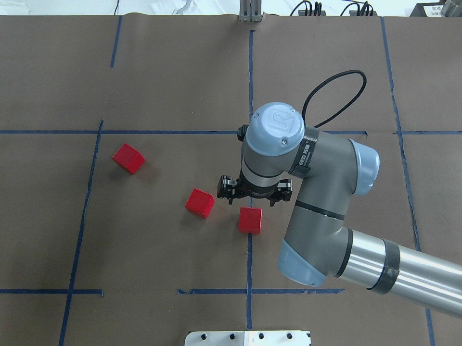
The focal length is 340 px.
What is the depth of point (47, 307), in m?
0.74
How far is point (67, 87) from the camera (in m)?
0.94
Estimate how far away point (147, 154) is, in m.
0.87
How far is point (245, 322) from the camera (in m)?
0.73
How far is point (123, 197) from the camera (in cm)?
83.1
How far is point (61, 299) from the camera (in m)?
0.74
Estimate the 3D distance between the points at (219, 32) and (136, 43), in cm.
24.4
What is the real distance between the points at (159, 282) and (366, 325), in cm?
46.8
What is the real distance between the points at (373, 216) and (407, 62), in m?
0.48
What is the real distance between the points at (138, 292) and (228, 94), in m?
0.55
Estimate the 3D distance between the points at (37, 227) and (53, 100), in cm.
35.7
